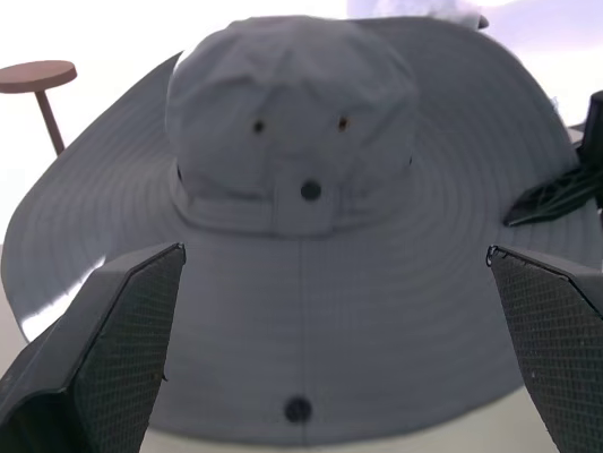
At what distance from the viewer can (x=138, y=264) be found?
8.1 cm

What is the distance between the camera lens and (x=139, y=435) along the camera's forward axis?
7.5 centimetres

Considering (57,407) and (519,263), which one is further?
(519,263)

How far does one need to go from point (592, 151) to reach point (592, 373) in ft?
0.847

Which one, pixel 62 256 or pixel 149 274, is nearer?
pixel 149 274

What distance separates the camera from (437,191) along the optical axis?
21.7cm

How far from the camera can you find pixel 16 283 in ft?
0.586

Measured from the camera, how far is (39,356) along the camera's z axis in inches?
2.41

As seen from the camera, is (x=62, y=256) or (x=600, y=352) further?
(x=62, y=256)

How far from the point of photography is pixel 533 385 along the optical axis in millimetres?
88

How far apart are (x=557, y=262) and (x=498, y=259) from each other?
0.055 feet

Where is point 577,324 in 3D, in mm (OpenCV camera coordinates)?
(46, 16, 74)

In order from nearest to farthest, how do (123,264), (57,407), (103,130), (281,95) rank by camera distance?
1. (57,407)
2. (123,264)
3. (281,95)
4. (103,130)

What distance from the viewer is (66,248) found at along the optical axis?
0.188m

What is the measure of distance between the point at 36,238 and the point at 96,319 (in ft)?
0.512

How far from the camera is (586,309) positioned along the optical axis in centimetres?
7.2

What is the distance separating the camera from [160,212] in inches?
7.98

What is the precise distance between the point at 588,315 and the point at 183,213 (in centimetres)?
16.4

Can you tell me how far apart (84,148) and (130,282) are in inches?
6.96

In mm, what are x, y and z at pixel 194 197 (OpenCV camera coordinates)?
(-48, -13, 199)

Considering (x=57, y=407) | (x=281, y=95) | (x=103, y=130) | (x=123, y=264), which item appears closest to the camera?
(x=57, y=407)

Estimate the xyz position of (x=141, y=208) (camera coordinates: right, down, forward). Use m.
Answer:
(-0.072, -0.008, 0.202)
